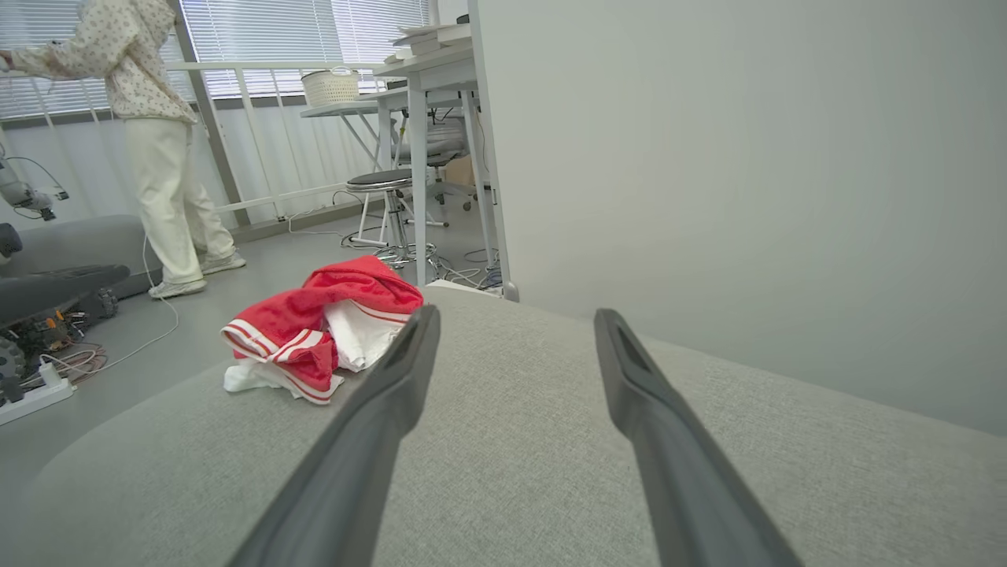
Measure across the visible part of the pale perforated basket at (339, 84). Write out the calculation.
Real size ≈ 28.6 cm
Endpoints: (305, 90), (358, 81)
Size in the image = √((358 - 305)² + (90 - 81)²) = 54 px
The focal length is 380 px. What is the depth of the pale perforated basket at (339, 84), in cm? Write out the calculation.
Distance from the camera = focal length · real size / size in the image = 380 · 28.6 / 54 = 201.3 cm
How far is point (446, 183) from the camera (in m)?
2.848
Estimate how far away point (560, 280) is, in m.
0.764
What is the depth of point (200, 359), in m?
1.380
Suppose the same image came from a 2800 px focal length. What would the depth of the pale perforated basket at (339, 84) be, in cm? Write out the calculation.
Distance from the camera = focal length · real size / size in the image = 2800 · 28.6 / 54 = 1483.0 cm
